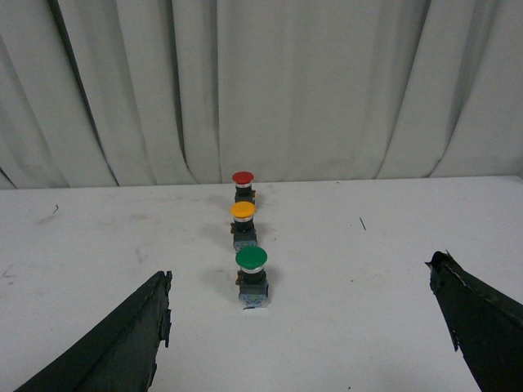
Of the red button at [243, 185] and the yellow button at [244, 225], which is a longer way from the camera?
The red button.
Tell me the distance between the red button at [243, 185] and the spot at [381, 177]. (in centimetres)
32.1 centimetres.
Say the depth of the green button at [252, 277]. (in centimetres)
38.6 centimetres.
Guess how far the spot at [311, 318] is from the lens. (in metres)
0.401 metres.
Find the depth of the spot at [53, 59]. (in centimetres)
54.0 centimetres.
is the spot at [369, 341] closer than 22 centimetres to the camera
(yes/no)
No.
